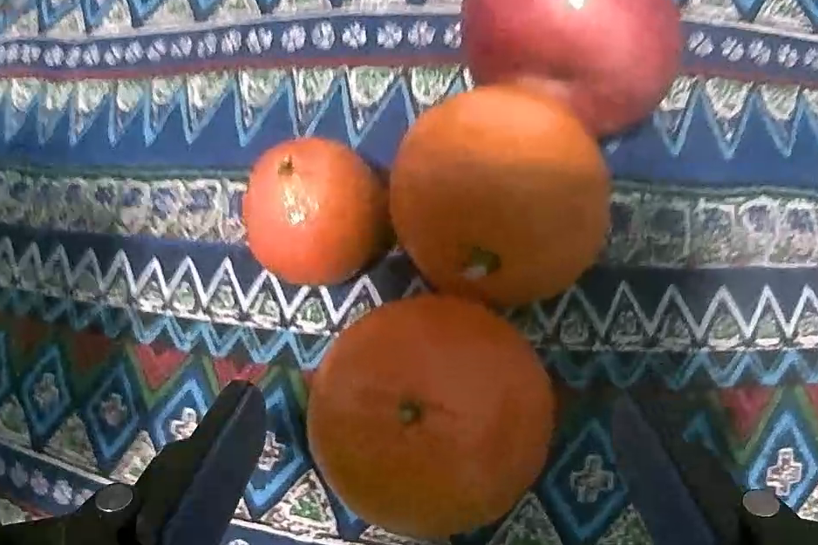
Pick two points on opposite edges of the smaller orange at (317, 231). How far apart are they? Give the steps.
Physical size ≈ 4.6 cm
Edges: (305, 137), (324, 285)
Size in the image = √((324 - 305)² + (285 - 137)²) = 149 px
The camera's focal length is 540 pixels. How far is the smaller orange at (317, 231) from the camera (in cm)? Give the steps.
Distance from the camera = focal length × physical size / size in the image = 540 × 4.6 / 149 = 16.7 cm
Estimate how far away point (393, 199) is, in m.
0.150
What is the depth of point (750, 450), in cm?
14.9
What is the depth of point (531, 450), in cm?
12.4
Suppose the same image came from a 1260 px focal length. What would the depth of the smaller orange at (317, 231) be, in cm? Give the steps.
Distance from the camera = focal length × physical size / size in the image = 1260 × 4.6 / 149 = 38.9 cm
